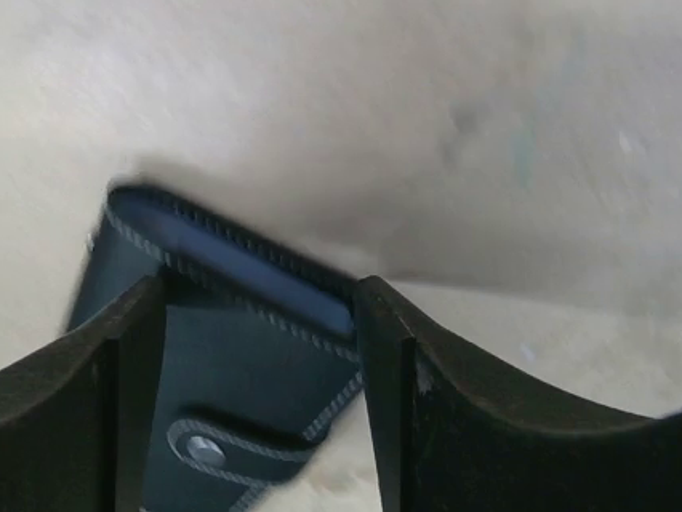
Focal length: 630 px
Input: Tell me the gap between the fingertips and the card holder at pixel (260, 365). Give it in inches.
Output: 0.8
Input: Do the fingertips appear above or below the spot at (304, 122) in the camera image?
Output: below
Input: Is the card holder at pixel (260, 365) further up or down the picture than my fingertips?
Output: down
